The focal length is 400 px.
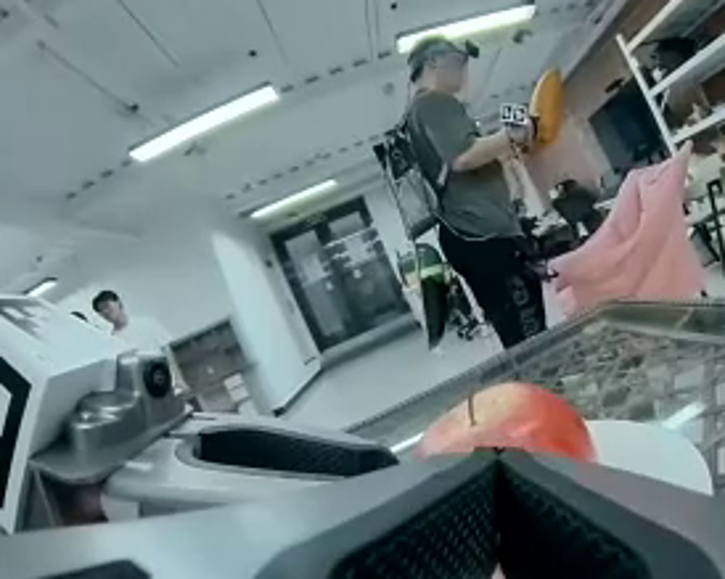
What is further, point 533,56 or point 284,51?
point 533,56

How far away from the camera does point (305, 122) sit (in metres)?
4.45

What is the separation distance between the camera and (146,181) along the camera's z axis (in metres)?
4.15

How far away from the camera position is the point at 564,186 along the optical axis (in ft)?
13.34

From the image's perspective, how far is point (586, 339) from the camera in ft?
1.31

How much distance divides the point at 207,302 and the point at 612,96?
5.21 meters

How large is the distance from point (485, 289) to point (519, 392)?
1.36m

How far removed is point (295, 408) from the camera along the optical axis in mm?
4859

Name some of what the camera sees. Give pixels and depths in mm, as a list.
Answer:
- apple [509, 421]: 143 mm

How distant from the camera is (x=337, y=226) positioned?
5.62 meters

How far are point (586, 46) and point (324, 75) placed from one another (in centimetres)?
301.7

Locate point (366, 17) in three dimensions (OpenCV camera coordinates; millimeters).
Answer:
(-92, -2242, 2967)

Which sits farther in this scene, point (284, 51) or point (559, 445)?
point (284, 51)

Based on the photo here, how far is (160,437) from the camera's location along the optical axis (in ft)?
0.61

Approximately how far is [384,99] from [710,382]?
190.01 inches

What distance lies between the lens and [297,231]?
5735 millimetres

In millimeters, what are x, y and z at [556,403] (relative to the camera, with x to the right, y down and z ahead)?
(78, 49, 149)

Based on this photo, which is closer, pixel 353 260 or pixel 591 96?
pixel 591 96
